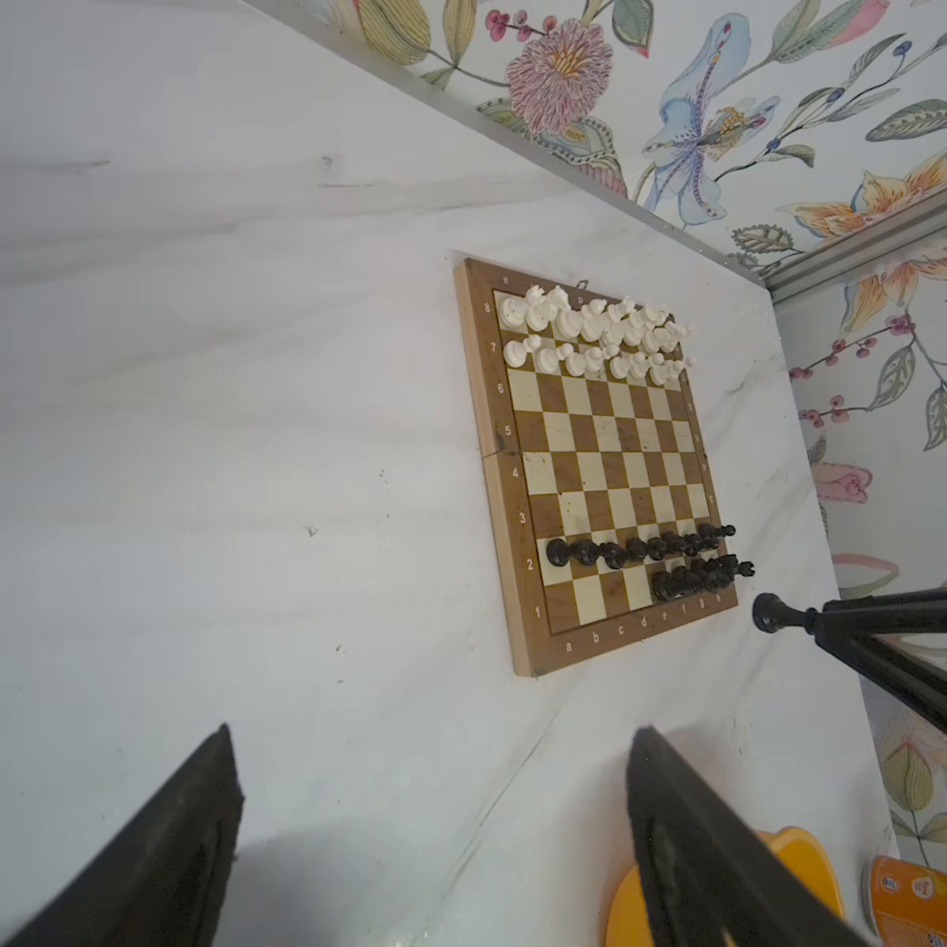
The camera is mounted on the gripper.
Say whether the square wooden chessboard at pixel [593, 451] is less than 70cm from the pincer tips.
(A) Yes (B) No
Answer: (A)
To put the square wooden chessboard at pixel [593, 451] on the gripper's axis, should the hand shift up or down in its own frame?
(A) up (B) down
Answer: (B)
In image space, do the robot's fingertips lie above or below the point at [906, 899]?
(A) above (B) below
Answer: (A)
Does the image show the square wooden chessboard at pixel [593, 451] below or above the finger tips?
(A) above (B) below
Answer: (A)
